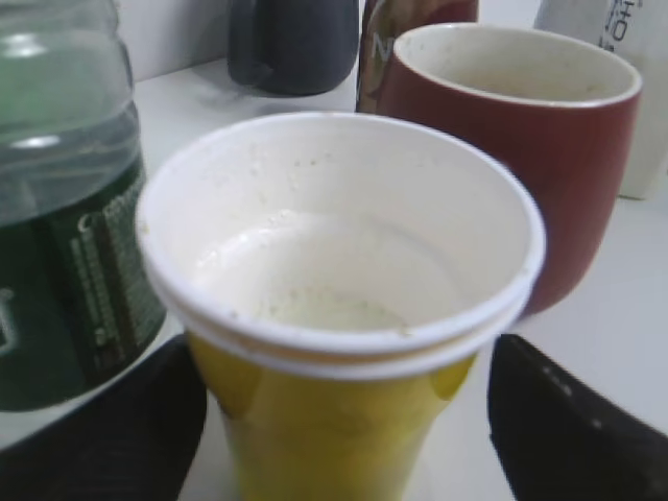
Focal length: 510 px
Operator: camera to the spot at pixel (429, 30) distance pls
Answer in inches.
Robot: 7.8 in.
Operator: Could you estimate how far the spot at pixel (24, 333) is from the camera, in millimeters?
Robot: Roughly 105 mm from the viewpoint.
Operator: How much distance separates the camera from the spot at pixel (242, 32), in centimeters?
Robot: Somewhere near 30.2 cm.
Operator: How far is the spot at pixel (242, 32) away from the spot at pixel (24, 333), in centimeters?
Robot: About 24.1 cm apart.
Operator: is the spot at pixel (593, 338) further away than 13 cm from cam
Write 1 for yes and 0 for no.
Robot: 1
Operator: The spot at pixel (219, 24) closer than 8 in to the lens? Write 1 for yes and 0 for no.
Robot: 0
